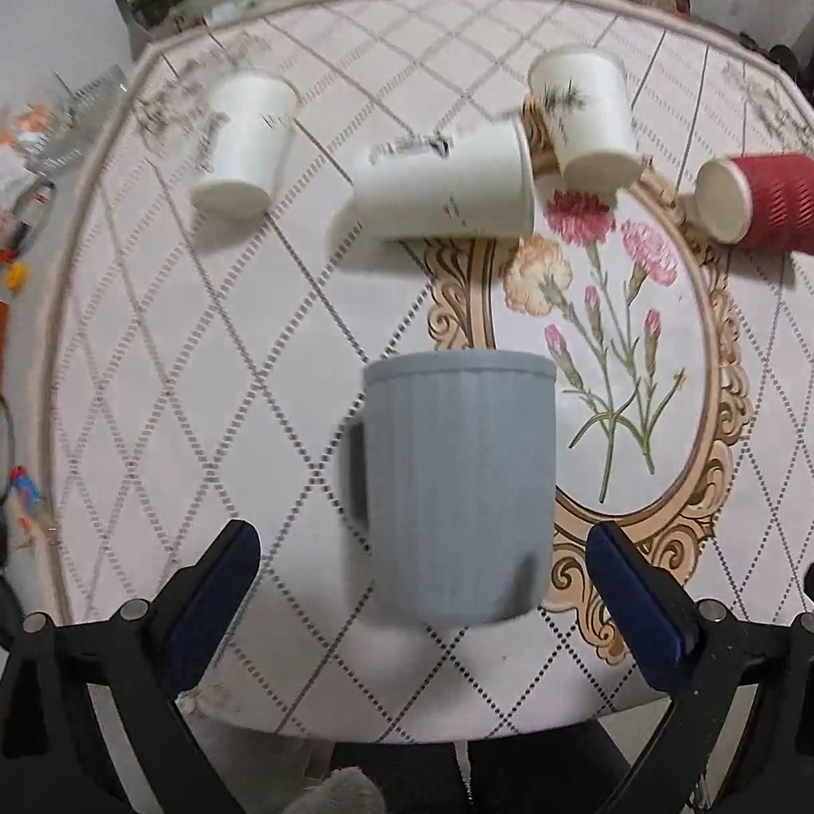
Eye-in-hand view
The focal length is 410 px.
Scrolling through this picture from its lower end, which of the white paper cup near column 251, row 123 or the grey ribbed mug do you come across first?
The grey ribbed mug.

If this photo were rotated 180 degrees, which side would the white paper cup be on, left or right?
Right.

If you cropped inward from the left edge of this photo, which would be cut off first, the grey ribbed mug or the white paper cup?
The white paper cup.

Once the picture is rotated 180 degrees, which would have the smaller top-origin y pixel value, the grey ribbed mug or the white paper cup?
The grey ribbed mug.

